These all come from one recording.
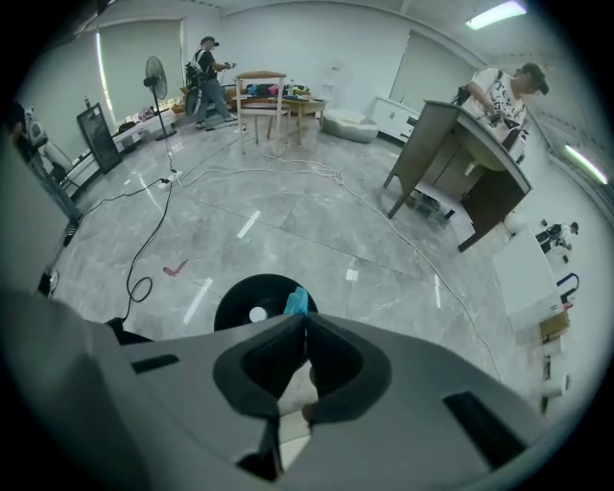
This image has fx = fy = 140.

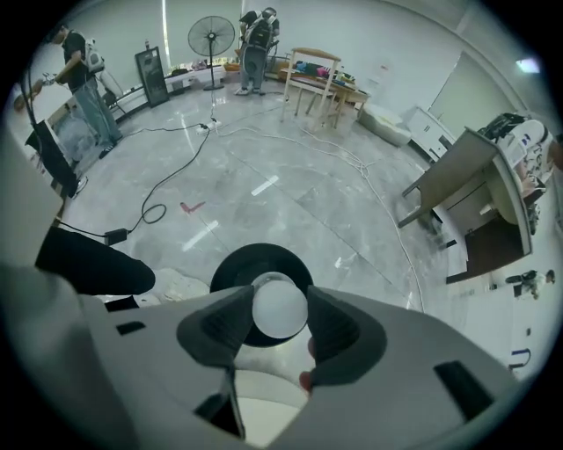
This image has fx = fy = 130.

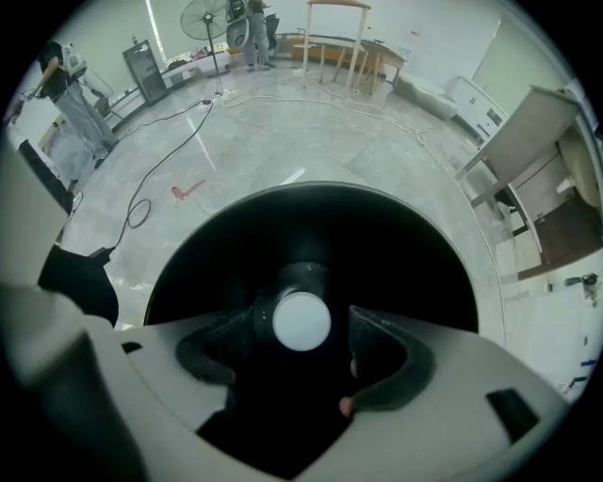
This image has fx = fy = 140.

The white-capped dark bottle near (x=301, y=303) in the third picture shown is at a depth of 8.9 centimetres.
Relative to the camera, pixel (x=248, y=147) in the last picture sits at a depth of 45.0 centimetres.
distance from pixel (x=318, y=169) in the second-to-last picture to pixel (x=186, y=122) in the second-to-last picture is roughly 133.3 centimetres
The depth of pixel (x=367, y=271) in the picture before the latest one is 54.5 centimetres.
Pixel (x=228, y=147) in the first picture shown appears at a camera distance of 121.6 centimetres.
